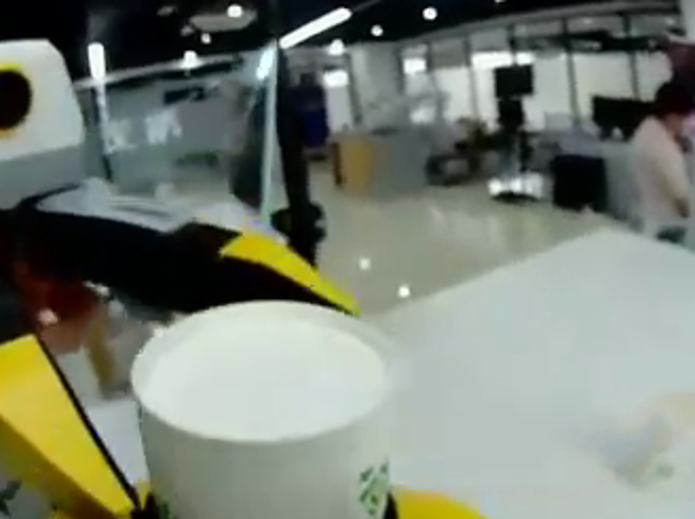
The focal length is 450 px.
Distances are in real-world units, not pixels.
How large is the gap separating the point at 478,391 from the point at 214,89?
607.9cm

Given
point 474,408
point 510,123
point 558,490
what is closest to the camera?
point 558,490

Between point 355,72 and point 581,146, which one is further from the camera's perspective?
point 355,72

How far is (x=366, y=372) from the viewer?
8.3 centimetres

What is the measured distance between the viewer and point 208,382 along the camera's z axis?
7.7 cm

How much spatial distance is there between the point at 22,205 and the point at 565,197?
4.68 metres

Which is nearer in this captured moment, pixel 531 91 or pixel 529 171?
pixel 531 91

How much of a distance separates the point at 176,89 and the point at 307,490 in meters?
6.39

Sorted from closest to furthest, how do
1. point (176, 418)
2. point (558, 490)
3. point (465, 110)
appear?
point (176, 418) < point (558, 490) < point (465, 110)

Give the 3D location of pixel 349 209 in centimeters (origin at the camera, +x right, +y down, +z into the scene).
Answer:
(3.1, -55.4, 501.5)

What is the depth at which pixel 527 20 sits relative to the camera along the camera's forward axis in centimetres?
487.0

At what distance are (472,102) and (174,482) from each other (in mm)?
6039

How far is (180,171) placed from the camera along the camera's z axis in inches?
228.25

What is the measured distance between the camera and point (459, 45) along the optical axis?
5331 millimetres

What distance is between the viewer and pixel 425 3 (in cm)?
525.4

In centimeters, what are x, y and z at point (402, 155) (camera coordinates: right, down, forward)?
(70.0, -128.2, 541.6)

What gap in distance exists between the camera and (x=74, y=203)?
153 mm

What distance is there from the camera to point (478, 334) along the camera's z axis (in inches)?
23.63

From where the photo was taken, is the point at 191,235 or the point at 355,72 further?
the point at 355,72

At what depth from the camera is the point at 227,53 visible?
5.54m

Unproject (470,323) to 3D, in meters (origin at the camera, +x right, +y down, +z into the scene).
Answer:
(0.180, 0.090, 0.631)

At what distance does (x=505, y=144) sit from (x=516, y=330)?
5.28 m

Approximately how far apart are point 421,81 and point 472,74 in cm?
68.6
